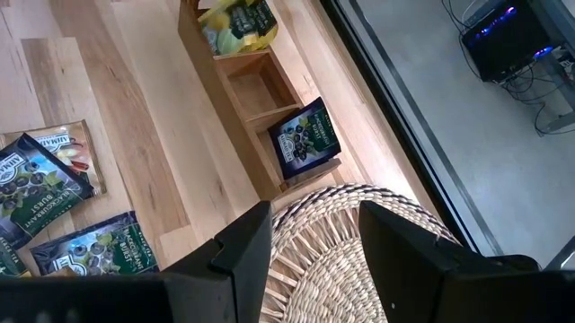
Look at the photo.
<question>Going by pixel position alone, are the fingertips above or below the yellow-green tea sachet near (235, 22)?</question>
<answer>Below</answer>
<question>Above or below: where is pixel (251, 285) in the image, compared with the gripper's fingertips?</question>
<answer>Below</answer>
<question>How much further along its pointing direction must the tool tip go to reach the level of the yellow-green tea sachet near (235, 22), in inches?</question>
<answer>10.8 in</answer>
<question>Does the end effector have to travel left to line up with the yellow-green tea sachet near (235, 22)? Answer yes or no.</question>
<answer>Yes</answer>
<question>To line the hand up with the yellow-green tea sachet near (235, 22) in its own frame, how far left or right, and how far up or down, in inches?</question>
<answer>Left: 3.1 in and up: 3.5 in</answer>
